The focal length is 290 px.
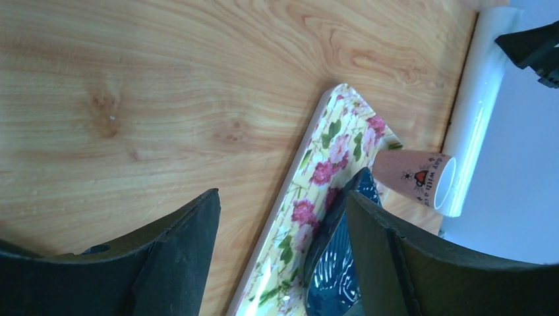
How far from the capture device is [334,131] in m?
0.311

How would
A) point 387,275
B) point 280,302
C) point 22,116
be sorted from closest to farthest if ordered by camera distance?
point 387,275
point 22,116
point 280,302

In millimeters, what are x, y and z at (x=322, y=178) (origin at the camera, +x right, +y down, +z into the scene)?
(42, 19, 317)

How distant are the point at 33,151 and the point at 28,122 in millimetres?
15

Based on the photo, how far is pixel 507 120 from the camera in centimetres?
69.7

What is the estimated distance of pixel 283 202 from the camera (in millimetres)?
267

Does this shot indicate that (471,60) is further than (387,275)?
Yes

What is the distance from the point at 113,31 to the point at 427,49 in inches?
16.41

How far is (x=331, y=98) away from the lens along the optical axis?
0.956ft

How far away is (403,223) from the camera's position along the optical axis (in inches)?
3.87

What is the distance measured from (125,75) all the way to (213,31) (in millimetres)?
65

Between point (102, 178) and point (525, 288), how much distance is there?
0.194 meters

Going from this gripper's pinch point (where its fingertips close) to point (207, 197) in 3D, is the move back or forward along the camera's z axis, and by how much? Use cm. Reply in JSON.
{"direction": "back", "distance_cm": 2.2}

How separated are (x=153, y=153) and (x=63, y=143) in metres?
0.049

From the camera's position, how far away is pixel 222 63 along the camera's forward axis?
0.204m

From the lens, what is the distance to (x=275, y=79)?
0.240m

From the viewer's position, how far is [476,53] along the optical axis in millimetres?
516

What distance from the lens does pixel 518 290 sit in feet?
0.144

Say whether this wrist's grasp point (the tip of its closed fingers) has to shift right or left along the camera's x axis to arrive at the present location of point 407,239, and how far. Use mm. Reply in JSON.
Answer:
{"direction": "right", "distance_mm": 37}

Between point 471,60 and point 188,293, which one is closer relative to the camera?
point 188,293

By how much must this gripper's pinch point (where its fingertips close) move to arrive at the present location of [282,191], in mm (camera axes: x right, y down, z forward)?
(-1, 13, 127)

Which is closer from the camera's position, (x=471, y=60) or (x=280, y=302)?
(x=280, y=302)

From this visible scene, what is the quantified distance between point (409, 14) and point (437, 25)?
95 mm

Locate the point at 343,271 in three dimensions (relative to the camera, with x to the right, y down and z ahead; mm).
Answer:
(76, 143, 366)

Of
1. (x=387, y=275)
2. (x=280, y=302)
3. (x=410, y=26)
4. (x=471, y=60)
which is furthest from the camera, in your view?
(x=471, y=60)

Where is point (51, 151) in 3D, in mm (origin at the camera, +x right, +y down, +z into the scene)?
(-124, -5, 150)

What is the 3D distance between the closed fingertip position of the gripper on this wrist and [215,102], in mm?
98
